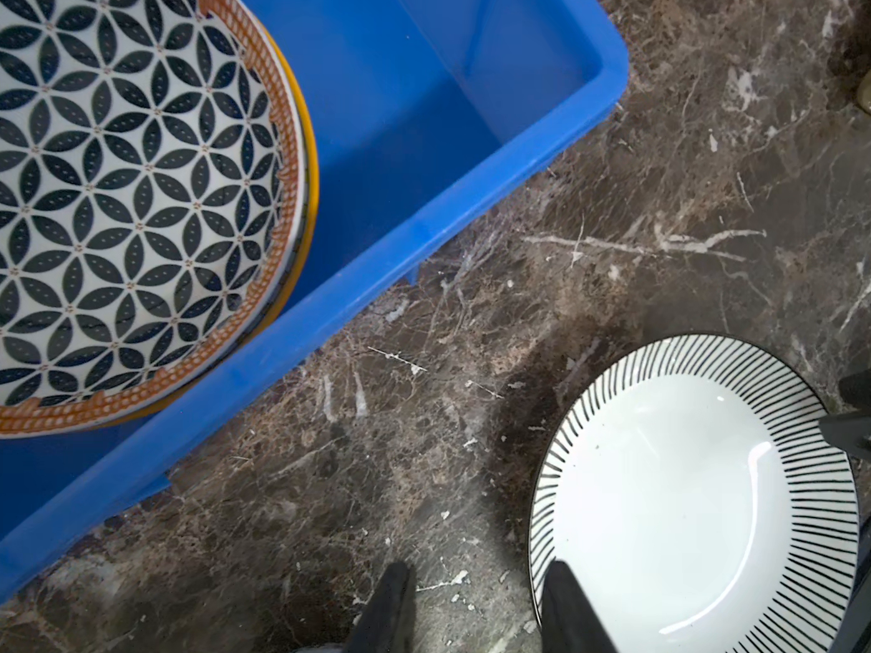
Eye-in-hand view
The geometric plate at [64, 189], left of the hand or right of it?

Going by the photo, left.

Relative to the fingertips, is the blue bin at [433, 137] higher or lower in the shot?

In the shot, the blue bin at [433, 137] appears higher than the fingertips.

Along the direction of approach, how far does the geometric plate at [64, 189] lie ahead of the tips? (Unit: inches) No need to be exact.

About 5 inches.

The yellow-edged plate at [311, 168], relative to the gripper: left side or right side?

left

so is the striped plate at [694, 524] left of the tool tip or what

No.

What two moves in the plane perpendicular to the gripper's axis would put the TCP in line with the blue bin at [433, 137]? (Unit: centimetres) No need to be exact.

To line the gripper up with the blue bin at [433, 137] in its own frame, it should move 2 centimetres left and 8 centimetres up.

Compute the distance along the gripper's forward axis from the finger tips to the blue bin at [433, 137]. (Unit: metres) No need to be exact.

0.20 metres ahead.

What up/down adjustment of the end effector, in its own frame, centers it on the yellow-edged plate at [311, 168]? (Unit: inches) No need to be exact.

It's 3 inches up.

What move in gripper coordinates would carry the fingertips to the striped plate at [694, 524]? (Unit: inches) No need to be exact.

Move 5 inches right, 5 inches down and 5 inches forward.

